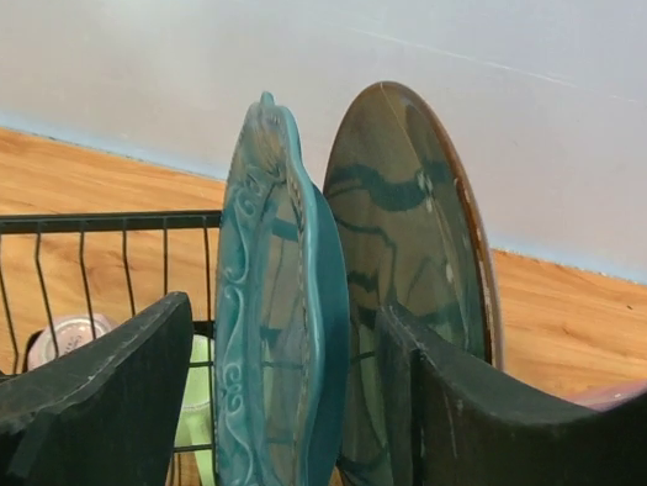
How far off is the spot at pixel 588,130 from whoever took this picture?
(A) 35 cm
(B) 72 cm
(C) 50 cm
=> C
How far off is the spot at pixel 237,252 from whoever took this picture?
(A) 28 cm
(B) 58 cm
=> A
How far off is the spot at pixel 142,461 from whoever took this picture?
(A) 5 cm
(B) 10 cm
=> B
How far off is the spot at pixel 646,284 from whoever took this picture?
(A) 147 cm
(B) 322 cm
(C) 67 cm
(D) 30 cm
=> C
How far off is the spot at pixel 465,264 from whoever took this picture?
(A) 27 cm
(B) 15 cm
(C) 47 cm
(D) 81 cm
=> B
